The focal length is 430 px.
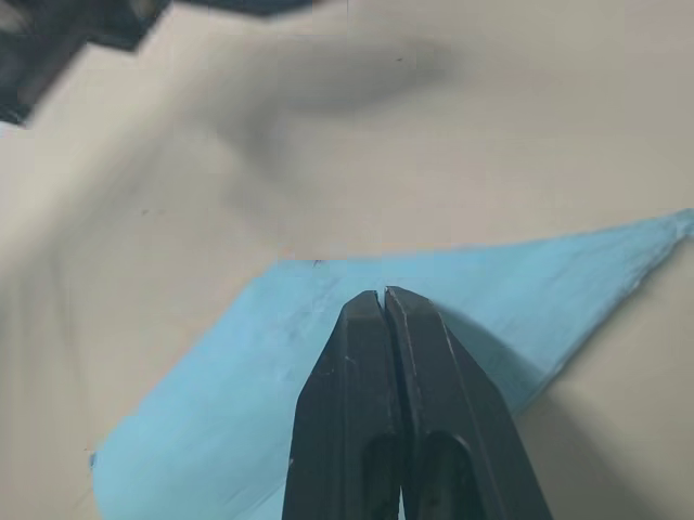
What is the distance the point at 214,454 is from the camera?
0.354 feet

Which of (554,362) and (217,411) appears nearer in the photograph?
(554,362)

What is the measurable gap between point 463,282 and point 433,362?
0.116ft

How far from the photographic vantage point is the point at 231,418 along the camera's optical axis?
0.361 feet

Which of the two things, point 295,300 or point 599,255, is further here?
point 295,300

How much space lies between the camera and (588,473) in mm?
76

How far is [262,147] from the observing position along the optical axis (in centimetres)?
16.9

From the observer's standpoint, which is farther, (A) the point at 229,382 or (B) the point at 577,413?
(A) the point at 229,382

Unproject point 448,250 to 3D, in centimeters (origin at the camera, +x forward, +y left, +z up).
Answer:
(10.8, -2.6, 0.2)

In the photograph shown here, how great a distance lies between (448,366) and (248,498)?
0.063 m

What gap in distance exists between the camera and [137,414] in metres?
0.135

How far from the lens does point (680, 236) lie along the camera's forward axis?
8.2 centimetres

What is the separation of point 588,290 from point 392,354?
0.149ft

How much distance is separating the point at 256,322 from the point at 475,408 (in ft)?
0.254

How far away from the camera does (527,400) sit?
3.32 inches

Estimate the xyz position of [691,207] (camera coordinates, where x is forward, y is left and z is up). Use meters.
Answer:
(0.083, -0.068, 0.010)

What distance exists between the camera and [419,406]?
6.1 cm

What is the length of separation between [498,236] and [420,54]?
0.079m

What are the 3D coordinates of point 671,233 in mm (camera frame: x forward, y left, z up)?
(83, -64, 5)

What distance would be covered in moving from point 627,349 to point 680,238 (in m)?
0.024

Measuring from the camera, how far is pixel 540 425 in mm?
82
